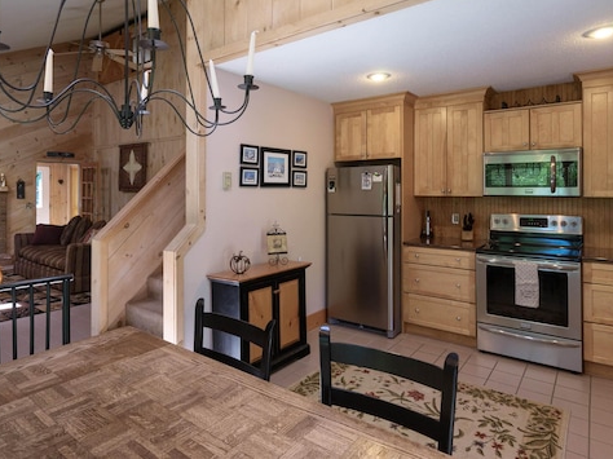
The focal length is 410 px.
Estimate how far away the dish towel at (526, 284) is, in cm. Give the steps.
Endpoints: (526, 260), (527, 307)
True size ≈ 38.6 cm
Apparent size = √((527 - 526)² + (307 - 260)²) = 47 px
Depth = focal length × true size / apparent size = 410 × 38.6 / 47 = 336.7 cm
